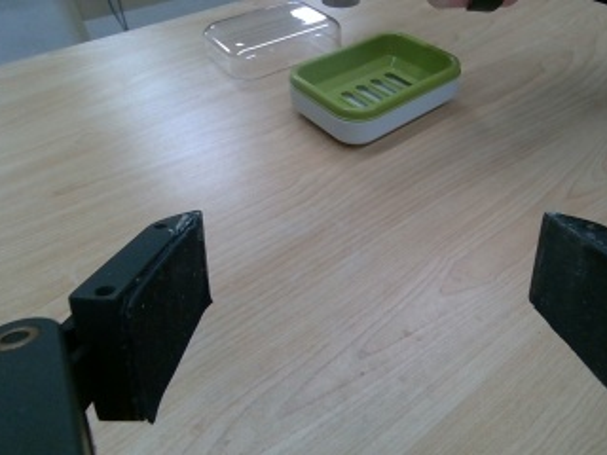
Is the spot at pixel 494,385 or is the spot at pixel 67,230 the farther one from the camera?

the spot at pixel 67,230

Along the viewing direction, how far away is the spot at pixel 408,112?

approximately 322 mm

Compare the spot at pixel 202,69 with the spot at pixel 484,308: which one is closer to the camera?

the spot at pixel 484,308

Depth of the spot at pixel 344,65 from the viewer?

approximately 365 mm

Is the spot at pixel 530,112 more distant from the camera than 580 mm? Reply YES or NO.

NO

